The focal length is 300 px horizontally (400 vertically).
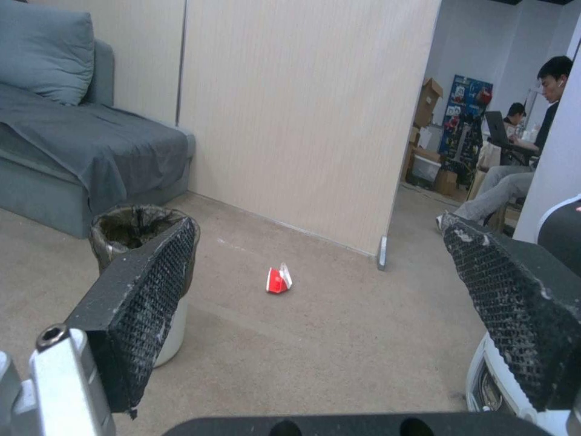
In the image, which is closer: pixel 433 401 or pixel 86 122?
pixel 433 401

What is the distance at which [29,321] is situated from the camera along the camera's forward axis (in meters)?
0.78

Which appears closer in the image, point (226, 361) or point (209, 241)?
point (226, 361)

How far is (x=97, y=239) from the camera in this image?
2.157 feet

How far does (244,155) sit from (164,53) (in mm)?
627

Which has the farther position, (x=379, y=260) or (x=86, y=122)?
(x=379, y=260)

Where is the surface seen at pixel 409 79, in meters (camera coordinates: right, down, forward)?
(0.578, -0.515, 1.436)

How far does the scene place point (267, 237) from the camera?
1578 mm

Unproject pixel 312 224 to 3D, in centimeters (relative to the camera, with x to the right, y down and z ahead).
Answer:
(12.5, 2.3, 174.3)

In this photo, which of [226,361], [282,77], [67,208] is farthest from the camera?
[282,77]

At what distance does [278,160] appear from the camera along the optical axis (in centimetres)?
168.9

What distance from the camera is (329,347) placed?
976 millimetres

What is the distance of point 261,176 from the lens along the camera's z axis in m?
1.74

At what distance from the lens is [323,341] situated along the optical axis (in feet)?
3.27

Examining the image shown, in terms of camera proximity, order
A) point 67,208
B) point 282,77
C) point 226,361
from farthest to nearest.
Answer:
1. point 282,77
2. point 67,208
3. point 226,361

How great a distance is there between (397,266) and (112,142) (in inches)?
58.99

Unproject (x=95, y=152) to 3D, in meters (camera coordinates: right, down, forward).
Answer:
(-0.710, -0.185, 1.066)

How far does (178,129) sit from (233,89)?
373 mm

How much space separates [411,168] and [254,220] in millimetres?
2947

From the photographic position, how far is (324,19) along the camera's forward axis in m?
1.45

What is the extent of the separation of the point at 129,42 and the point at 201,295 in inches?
52.55

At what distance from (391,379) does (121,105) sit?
1866 mm

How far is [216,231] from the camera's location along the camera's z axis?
149.7 centimetres
